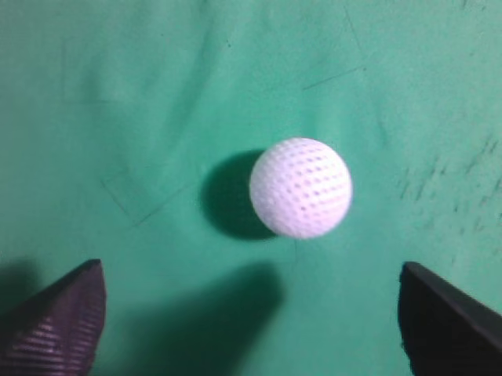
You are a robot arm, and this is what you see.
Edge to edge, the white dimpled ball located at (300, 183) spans 3.8 centimeters.
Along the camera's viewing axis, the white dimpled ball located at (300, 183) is 13.4 centimeters out.
